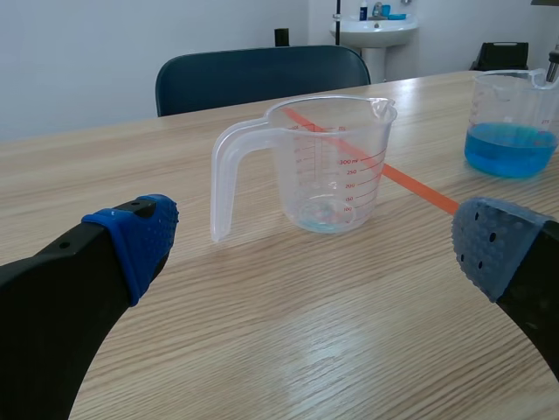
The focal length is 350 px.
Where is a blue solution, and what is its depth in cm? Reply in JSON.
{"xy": [503, 149], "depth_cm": 31.8}
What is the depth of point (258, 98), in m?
0.687
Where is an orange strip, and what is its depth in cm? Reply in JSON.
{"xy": [439, 200], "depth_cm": 30.6}
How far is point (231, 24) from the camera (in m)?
1.661
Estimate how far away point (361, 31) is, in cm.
201.5
